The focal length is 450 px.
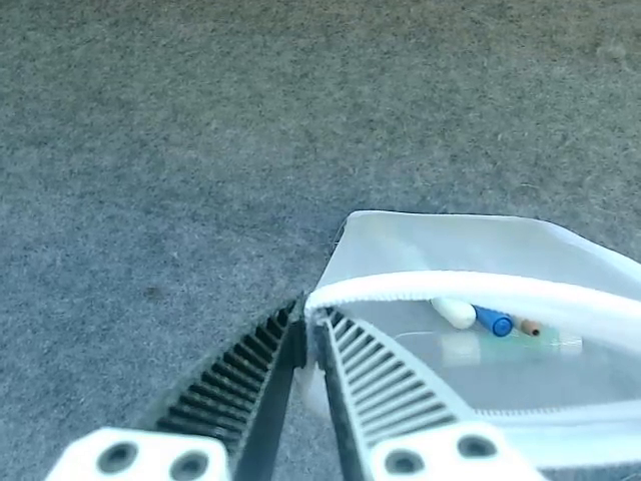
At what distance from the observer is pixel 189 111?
1.029 ft

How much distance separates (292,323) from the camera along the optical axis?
129mm

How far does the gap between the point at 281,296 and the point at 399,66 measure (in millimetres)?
180

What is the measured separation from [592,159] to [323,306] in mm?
248

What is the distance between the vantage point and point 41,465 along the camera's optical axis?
0.257 meters

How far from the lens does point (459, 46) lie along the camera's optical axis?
1.051ft

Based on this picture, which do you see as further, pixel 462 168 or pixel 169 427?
pixel 462 168

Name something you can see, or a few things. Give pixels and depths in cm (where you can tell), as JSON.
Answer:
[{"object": "blue pen", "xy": [494, 321]}, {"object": "pouch", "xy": [522, 362], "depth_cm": 24.7}]

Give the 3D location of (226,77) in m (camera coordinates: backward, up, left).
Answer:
(-0.320, 0.119, 0.067)

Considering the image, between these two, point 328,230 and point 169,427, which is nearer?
point 169,427

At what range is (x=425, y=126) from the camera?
30.6 centimetres

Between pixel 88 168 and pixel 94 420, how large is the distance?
16.0 cm

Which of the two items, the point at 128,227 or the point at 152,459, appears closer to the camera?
the point at 152,459

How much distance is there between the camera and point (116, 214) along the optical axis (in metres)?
0.296

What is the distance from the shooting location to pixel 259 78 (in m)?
0.319

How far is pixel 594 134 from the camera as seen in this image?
0.984 ft

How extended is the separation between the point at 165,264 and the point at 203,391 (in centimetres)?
20.5

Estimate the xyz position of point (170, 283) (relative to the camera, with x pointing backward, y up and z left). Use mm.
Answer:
(-284, -23, 95)
